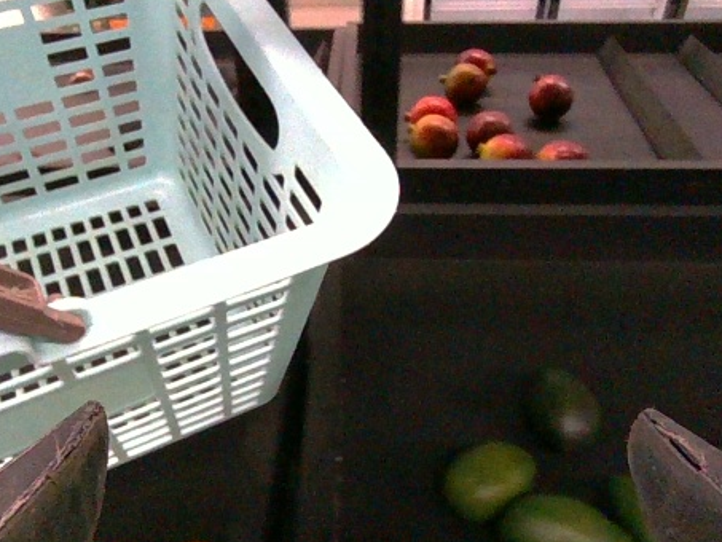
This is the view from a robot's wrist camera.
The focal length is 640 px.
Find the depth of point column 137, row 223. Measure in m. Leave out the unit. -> 0.449
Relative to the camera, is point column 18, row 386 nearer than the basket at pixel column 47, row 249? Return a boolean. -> True
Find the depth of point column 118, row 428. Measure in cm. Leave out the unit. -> 29.4
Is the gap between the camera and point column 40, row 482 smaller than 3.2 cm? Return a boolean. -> False
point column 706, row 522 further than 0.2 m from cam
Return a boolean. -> False
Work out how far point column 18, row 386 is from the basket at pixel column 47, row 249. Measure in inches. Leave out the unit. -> 9.7
